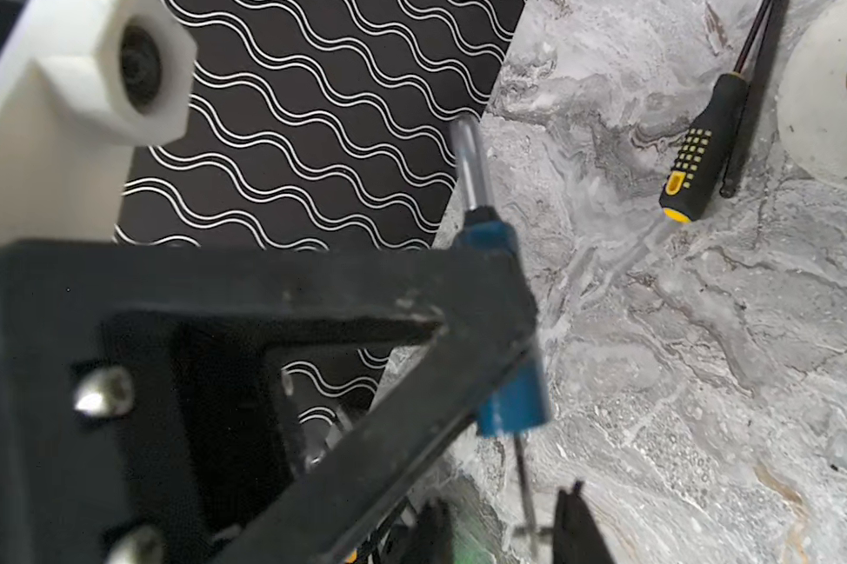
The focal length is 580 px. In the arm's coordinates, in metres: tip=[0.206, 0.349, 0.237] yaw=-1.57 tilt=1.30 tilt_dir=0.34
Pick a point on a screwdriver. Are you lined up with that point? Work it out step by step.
Screwdriver: pixel (516, 408)
Spot straight below the gripper: (496, 529)
Gap right in the image ≈ 0.007 m
Gap up in the image ≈ 0.016 m
Image right, in the arm's axes = (cos(yaw), sin(yaw)) = (cos(-1.57), sin(-1.57)) = (0.001, -1.000)
Image up, in the arm's axes = (-sin(yaw), cos(yaw)) = (1.000, 0.001)
Move = gap right * image right + gap up * image up = 0.007 * (0.001, -1.000) + 0.016 * (1.000, 0.001) = (0.016, -0.007) m
Goal = tip + move = (0.206, 0.349) + (0.016, -0.007) = (0.222, 0.342) m
Distance to move = sqrt(0.016^2 + (-0.007)^2) = 0.017 m
Lined up (within 0.02 m)? 0.017 < 0.02, so yes
